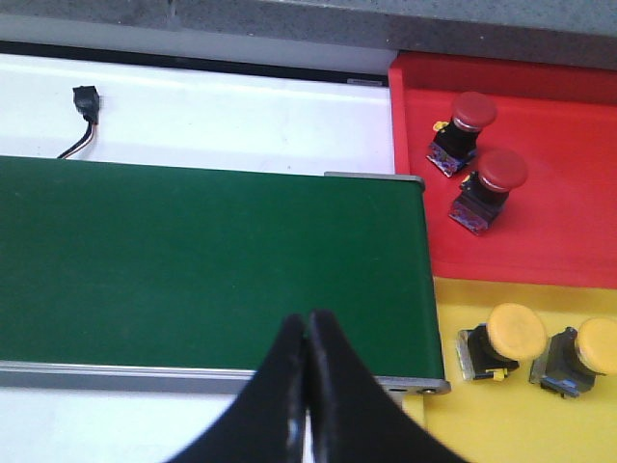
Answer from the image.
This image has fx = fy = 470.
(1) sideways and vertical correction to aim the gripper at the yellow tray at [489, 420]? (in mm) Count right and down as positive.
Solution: (127, 184)
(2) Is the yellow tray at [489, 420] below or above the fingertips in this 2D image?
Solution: below
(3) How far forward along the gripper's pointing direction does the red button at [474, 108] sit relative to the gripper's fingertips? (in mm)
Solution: 306
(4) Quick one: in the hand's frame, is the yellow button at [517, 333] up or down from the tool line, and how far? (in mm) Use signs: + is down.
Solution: 101
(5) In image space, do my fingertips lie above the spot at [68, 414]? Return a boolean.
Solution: true
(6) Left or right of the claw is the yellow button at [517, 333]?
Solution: right
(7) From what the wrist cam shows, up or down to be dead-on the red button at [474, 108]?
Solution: up
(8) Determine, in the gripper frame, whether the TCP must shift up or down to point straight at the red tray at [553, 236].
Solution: down
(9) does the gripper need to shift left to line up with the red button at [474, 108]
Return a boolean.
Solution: false
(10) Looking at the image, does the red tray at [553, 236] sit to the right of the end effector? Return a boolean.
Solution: true
